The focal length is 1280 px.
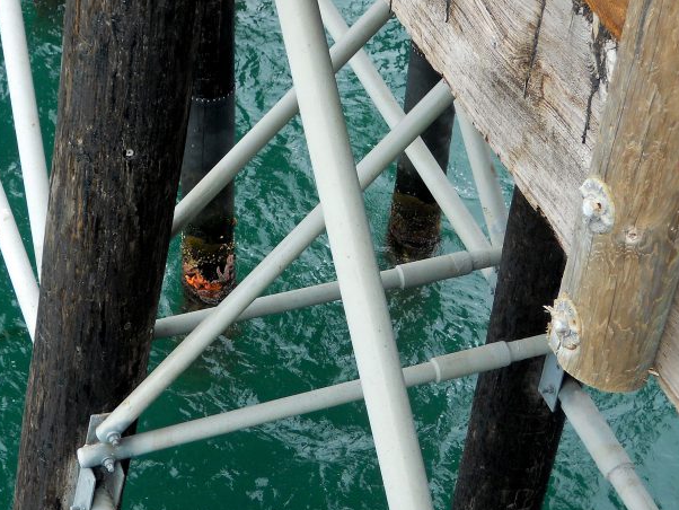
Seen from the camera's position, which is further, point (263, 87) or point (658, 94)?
point (263, 87)

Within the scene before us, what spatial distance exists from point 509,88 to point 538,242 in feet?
7.07

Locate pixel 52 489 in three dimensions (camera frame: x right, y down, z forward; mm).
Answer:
(-820, 669, 3629)

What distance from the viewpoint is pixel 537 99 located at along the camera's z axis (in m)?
1.88

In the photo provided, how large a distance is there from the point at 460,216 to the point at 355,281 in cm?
223

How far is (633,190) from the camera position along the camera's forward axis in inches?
60.0

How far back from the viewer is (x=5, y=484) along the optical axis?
709cm

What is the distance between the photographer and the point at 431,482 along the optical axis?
7356mm

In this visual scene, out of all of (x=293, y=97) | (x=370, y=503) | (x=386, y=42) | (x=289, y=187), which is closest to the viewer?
(x=293, y=97)

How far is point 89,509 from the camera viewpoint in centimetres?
358

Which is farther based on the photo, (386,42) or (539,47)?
(386,42)

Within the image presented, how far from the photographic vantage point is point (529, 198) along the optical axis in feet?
6.39

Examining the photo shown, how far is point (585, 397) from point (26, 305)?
71.0 inches

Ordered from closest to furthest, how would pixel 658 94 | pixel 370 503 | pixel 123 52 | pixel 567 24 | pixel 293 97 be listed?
pixel 658 94
pixel 567 24
pixel 123 52
pixel 293 97
pixel 370 503

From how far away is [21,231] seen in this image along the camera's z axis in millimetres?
8450

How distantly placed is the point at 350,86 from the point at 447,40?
25.7ft

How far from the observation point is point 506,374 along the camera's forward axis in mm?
4218

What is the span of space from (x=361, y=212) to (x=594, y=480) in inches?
209

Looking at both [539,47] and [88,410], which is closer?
[539,47]

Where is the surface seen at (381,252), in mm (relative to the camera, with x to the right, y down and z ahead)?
(280, -19, 8549)

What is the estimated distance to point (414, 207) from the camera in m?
8.36

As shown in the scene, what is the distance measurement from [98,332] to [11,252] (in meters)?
1.01

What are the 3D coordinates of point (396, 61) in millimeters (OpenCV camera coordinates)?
(466, -1588, 10557)
